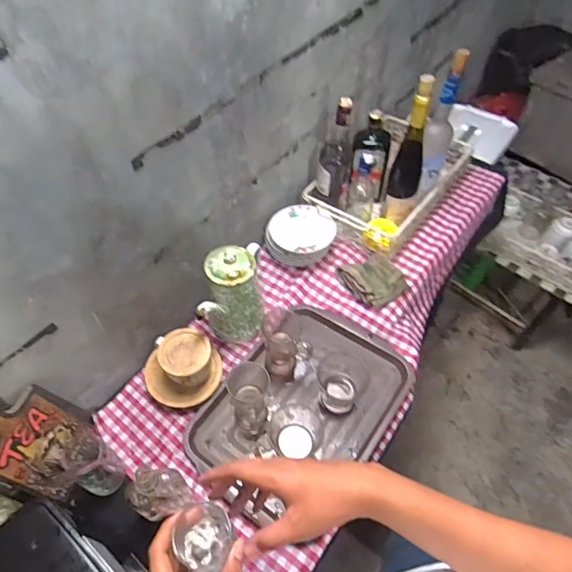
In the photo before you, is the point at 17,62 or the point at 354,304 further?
the point at 354,304

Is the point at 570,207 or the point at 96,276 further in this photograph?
the point at 570,207

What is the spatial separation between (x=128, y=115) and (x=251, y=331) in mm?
497

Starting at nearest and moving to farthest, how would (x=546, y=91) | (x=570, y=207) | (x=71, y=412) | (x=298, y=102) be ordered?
(x=71, y=412)
(x=298, y=102)
(x=570, y=207)
(x=546, y=91)

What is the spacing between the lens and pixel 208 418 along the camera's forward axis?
81.0cm

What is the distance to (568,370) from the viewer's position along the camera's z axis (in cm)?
179.2

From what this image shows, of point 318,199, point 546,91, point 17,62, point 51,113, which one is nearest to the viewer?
point 17,62

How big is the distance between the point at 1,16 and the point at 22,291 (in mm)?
332

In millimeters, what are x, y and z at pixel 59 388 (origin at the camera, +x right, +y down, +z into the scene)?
(-408, 184, 713)

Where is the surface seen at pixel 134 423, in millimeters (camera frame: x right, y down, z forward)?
(-305, 278, 806)

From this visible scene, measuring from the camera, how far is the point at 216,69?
0.68m

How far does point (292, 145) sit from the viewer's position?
0.99 meters

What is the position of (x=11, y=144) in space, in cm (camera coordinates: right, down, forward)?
(-31.2, -16.0, 46.0)

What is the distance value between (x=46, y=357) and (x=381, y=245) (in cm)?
73.8

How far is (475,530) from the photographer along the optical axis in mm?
368

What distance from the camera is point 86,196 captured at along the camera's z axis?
0.58 m

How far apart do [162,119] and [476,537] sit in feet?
2.10

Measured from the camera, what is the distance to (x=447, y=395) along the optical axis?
167.3 cm

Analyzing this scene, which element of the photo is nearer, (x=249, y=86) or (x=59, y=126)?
(x=59, y=126)

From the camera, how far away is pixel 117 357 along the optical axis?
808 mm

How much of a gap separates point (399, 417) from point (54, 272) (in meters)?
0.68

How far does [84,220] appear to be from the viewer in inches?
23.67

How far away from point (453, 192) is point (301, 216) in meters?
0.44
